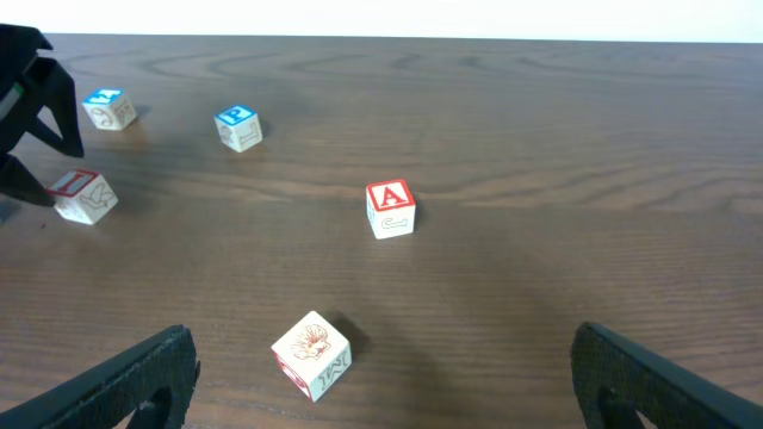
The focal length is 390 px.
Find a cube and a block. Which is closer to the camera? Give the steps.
Cube: pixel (80, 191), depth ≈ 29.1 cm
Block: pixel (314, 356), depth ≈ 20.1 cm
Compare the depths: 20.1 < 29.1
Closer: block
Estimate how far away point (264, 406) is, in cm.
21.1
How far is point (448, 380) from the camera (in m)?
0.221
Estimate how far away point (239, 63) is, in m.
0.503
